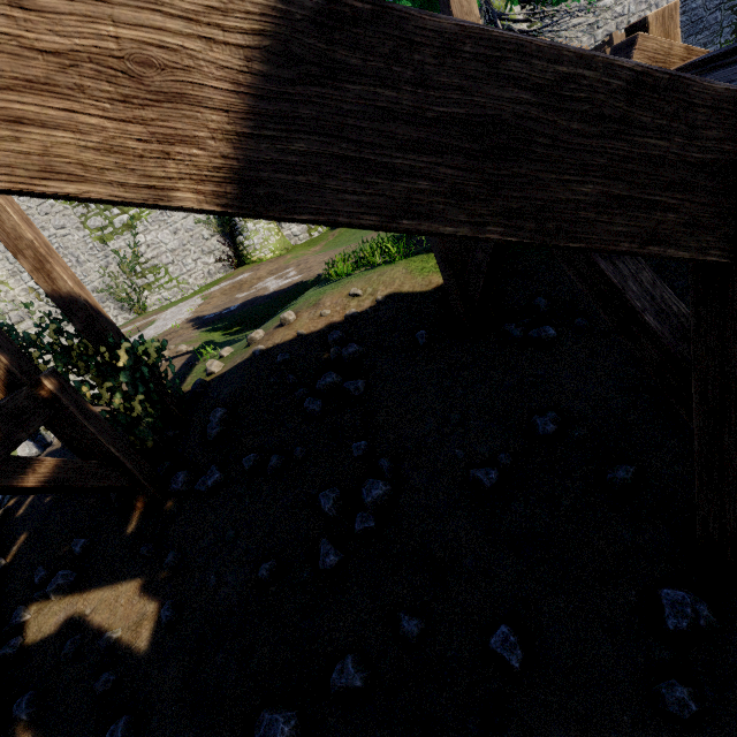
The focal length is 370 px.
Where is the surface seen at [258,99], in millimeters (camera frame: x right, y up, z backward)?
(-268, 655, -897)

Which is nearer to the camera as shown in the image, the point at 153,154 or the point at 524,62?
the point at 153,154

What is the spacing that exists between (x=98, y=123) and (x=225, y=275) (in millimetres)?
25346

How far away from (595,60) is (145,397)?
6.14 metres

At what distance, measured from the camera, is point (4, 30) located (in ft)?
2.52

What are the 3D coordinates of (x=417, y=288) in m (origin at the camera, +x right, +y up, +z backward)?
(0.77, 1.26, -5.79)

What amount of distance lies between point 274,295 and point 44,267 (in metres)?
10.8

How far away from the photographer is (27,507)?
5.80 meters

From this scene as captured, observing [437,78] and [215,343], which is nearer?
[437,78]

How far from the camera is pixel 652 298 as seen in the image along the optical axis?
2.07 metres

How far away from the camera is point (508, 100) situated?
1.01 meters

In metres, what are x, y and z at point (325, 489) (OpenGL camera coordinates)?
(-0.46, -1.31, -3.96)

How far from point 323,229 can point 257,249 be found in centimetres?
483

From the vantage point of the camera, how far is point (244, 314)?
14.3 meters

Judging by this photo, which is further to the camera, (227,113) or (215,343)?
(215,343)

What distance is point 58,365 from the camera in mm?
4938

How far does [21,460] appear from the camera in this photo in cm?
342

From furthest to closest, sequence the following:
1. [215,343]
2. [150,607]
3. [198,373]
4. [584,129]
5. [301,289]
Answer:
1. [301,289]
2. [215,343]
3. [198,373]
4. [150,607]
5. [584,129]

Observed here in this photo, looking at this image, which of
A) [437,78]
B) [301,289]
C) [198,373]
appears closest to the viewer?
[437,78]

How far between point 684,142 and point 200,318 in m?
17.2

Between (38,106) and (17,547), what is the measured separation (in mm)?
6716

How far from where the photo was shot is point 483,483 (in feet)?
10.9

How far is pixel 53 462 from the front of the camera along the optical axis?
12.2 ft
